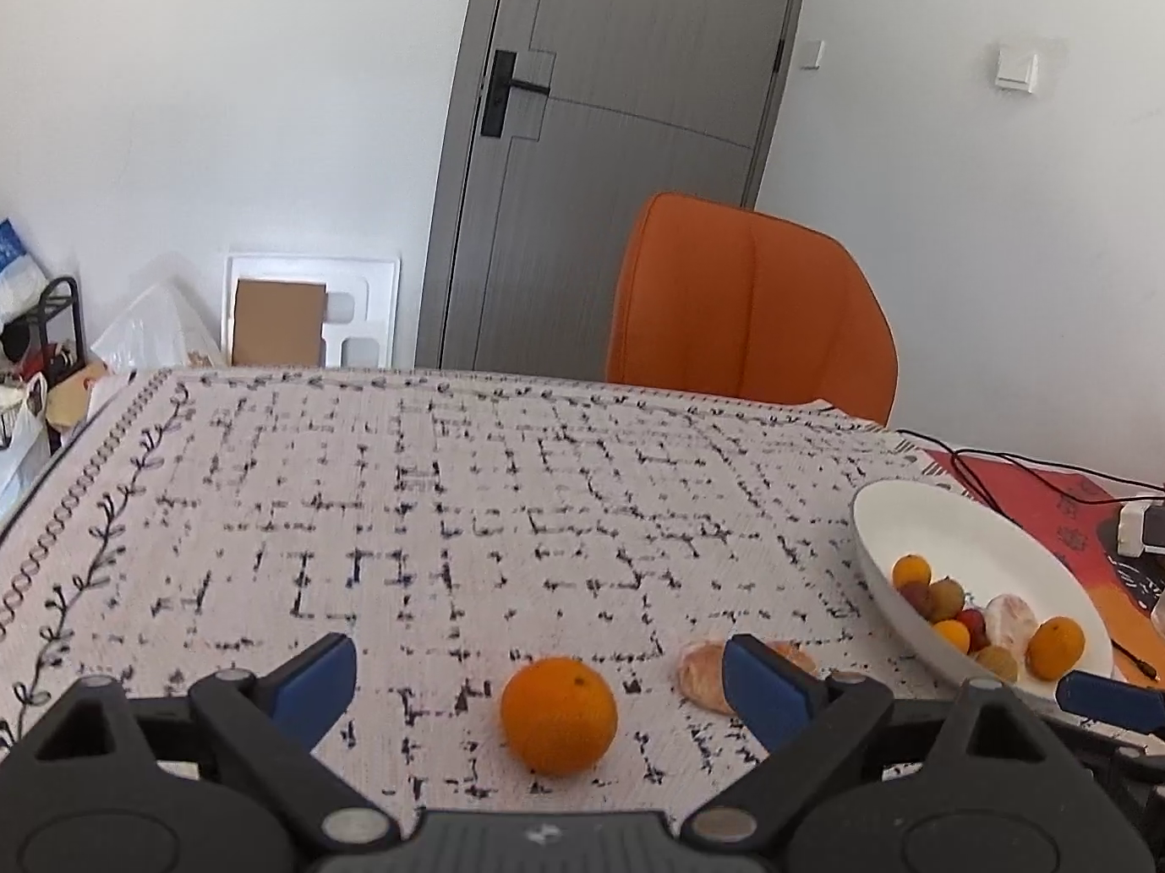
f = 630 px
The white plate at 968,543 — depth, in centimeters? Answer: Approximately 37.2 cm.
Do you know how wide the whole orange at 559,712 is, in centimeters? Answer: 3.9 cm wide.
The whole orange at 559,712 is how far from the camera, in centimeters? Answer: Roughly 19.8 cm from the viewpoint.
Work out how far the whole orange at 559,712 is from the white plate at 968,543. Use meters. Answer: The distance is about 0.345 m.
